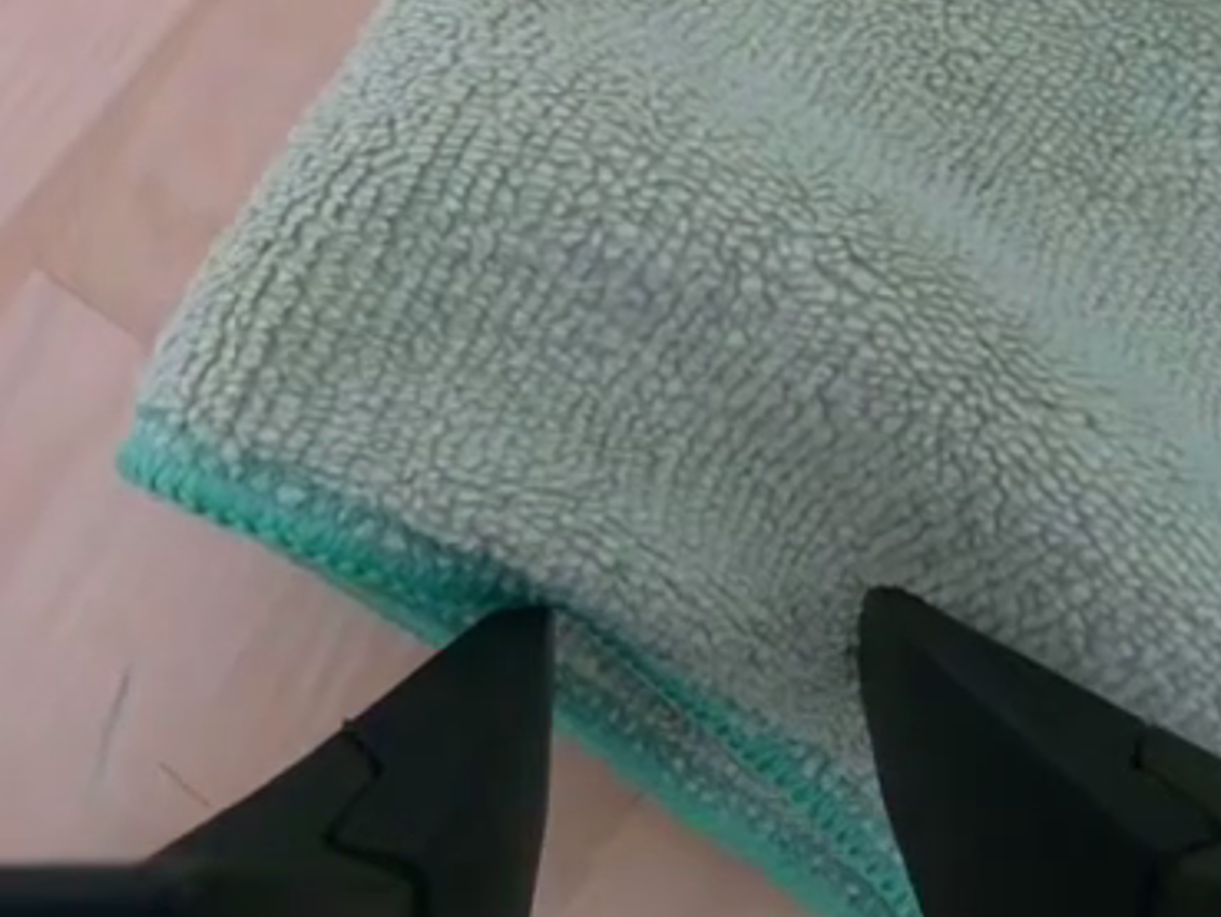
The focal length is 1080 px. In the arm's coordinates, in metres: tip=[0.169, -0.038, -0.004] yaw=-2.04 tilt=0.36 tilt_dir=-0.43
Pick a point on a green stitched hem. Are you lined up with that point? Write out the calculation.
Green stitched hem: pixel (431, 594)
Spot straight below the gripper: (713, 646)
Error right in the image: about -0.028 m
Error up in the image: about 0.005 m
Image right, in the arm's axes = (cos(yaw), sin(yaw)) = (cos(-2.04), sin(-2.04)) = (-0.452, -0.892)
Image up, in the arm's axes = (-sin(yaw), cos(yaw)) = (0.892, -0.452)
Move = error right * image right + error up * image up = -0.028 * (-0.452, -0.892) + 0.005 * (0.892, -0.452) = (0.017, 0.023) m
Target = tip + move = (0.169, -0.038) + (0.017, 0.023) = (0.186, -0.015) m
Length of the move = sqrt(0.017^2 + 0.023^2) = 0.029 m
Lined up (within 0.02 m)? 0.029 >= 0.02, so no
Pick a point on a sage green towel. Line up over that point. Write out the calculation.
Sage green towel: pixel (991, 233)
Spot straight below the gripper: (713, 646)
Error right in the image: about 0.030 m
Error up in the image: about 0.043 m
Image right, in the arm's axes = (cos(yaw), sin(yaw)) = (cos(-2.04), sin(-2.04)) = (-0.452, -0.892)
Image up, in the arm's axes = (-sin(yaw), cos(yaw)) = (0.892, -0.452)
Move = error right * image right + error up * image up = 0.030 * (-0.452, -0.892) + 0.043 * (0.892, -0.452) = (0.025, -0.046) m
Target = tip + move = (0.169, -0.038) + (0.025, -0.046) = (0.194, -0.084) m
Length of the move = sqrt(0.025^2 + (-0.046)^2) = 0.052 m
Lined up before moving (within 0.02 m)? 0.052 >= 0.02, so no
